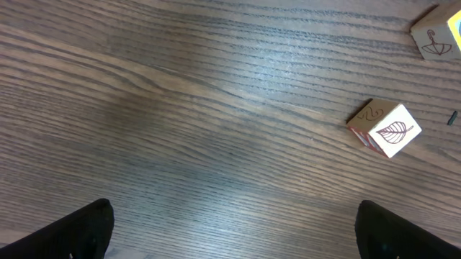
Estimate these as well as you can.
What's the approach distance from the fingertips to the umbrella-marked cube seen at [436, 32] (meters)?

Approx. 0.104 m.

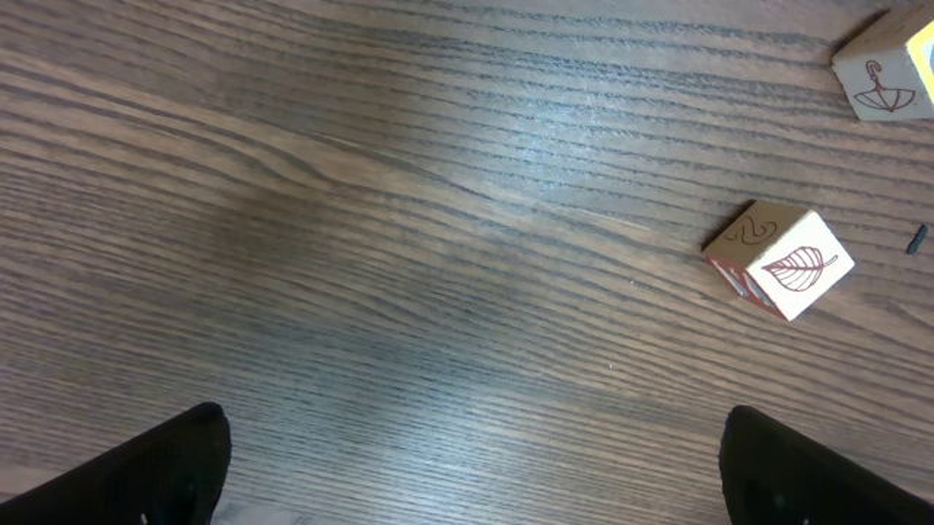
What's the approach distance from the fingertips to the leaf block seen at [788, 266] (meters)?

Approx. 0.078 m.

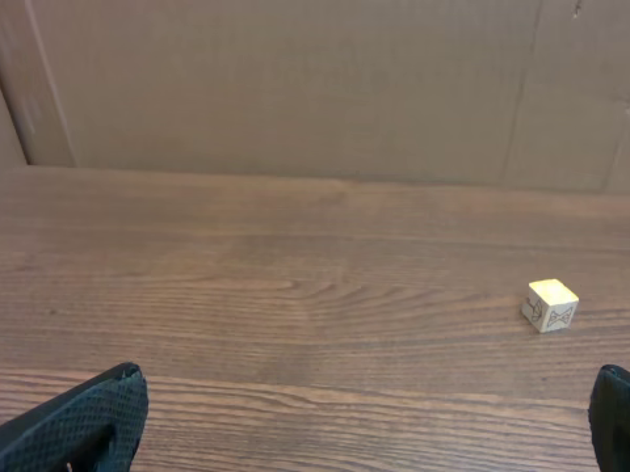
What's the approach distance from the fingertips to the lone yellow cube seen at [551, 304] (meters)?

Approx. 0.203 m.

